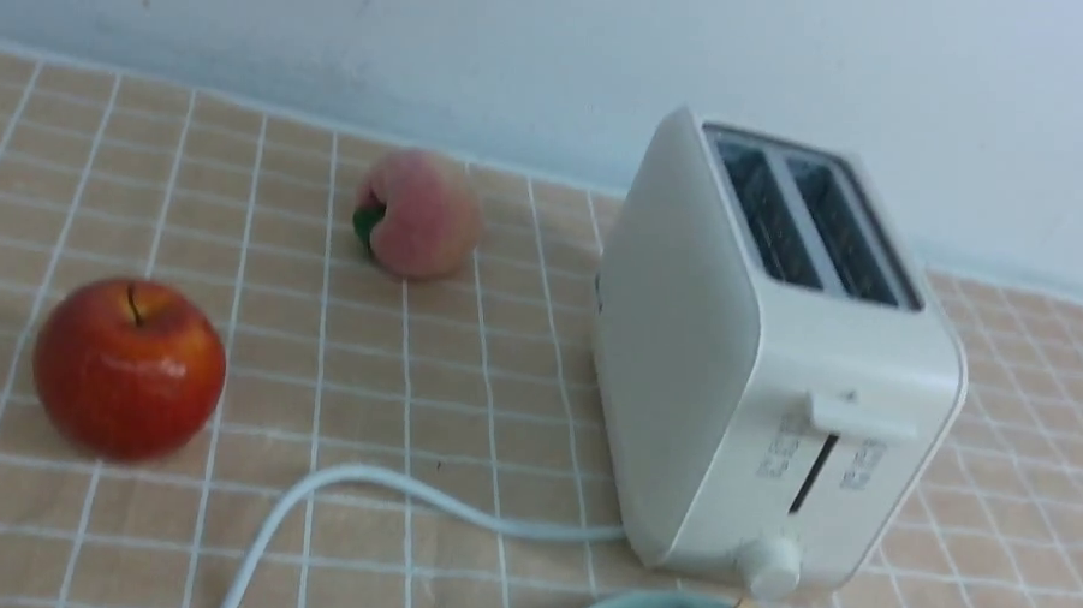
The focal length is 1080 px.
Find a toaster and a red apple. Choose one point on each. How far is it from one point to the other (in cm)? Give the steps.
Toaster: at (784, 368), depth: about 46.3 cm
Red apple: at (126, 347), depth: about 46.5 cm
Offset across the image: about 28.1 cm
Depth offset = 46.5 - 46.3 = 0.2 cm
Straight-line distance = sqrt(offset across the image^2 + depth offset^2) = sqrt(28.1^2 + 0.2^2) = 28.1 cm
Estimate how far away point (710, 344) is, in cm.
48.8
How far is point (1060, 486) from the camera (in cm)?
78.2
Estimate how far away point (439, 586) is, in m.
0.530
